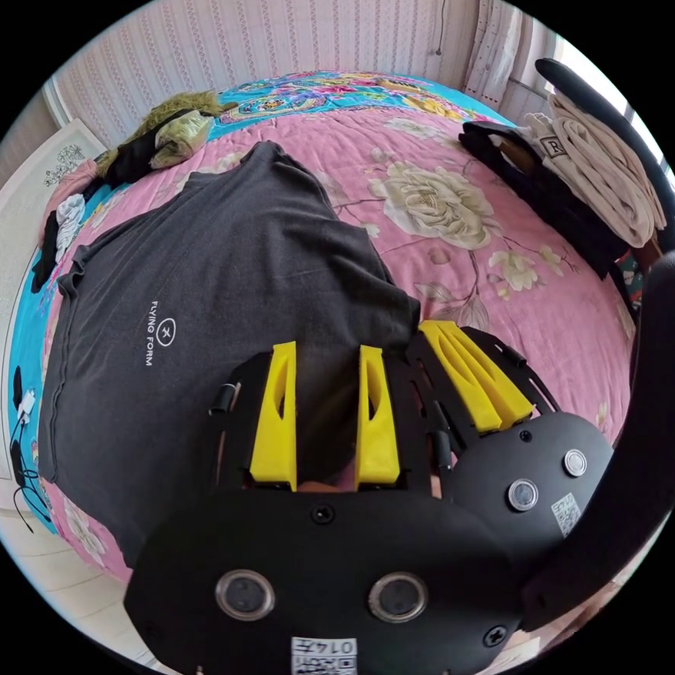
Question: nearer the camera? the spot at (x=200, y=362) or the spot at (x=488, y=252)
Answer: the spot at (x=200, y=362)

Question: nearer the camera? the spot at (x=475, y=263) or the spot at (x=171, y=493)
Answer: the spot at (x=171, y=493)

Question: nearer the camera? the spot at (x=282, y=293) or the spot at (x=336, y=374)
Answer: the spot at (x=336, y=374)

